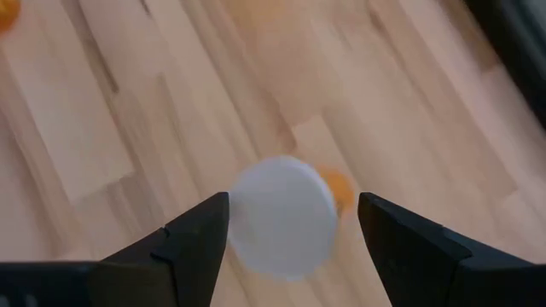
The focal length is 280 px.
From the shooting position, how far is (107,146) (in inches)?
6.68

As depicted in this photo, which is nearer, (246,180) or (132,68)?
(246,180)

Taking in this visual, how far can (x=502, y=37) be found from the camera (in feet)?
0.612

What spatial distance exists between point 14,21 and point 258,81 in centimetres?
16.1

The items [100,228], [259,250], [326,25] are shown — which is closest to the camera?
[259,250]

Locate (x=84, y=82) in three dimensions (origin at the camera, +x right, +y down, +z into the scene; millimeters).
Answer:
(-119, -47, 174)

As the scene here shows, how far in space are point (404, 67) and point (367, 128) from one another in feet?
0.170

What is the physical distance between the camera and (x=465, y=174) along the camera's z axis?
18.1cm

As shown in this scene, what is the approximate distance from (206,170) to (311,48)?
0.107m

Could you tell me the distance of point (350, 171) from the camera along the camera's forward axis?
177 millimetres

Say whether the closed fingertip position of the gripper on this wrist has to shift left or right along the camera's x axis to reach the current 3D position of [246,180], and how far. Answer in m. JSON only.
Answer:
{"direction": "left", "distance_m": 0.020}

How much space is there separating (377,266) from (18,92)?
22.2cm

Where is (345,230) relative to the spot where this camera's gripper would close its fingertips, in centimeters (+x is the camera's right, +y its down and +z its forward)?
(3.6, 2.8, 6.2)

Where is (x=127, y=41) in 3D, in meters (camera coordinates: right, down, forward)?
(-0.094, -0.075, 0.180)

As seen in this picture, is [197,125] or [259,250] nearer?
[259,250]

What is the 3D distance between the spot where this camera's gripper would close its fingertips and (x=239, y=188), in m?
0.024

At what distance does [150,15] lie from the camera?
7.21 inches

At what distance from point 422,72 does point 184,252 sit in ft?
0.635

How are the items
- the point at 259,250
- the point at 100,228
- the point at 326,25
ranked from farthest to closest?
the point at 326,25 → the point at 100,228 → the point at 259,250

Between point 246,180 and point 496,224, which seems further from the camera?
point 496,224

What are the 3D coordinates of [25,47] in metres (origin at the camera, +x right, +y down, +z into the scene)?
(-0.157, -0.069, 0.175)

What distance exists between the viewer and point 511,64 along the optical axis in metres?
0.189

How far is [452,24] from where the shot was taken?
19.6cm

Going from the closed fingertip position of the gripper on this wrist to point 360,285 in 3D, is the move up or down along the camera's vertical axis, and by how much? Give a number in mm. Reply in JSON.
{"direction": "down", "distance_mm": 60}

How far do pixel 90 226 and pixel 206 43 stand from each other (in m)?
0.134

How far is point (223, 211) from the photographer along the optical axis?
0.095 meters

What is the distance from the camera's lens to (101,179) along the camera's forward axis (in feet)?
0.547
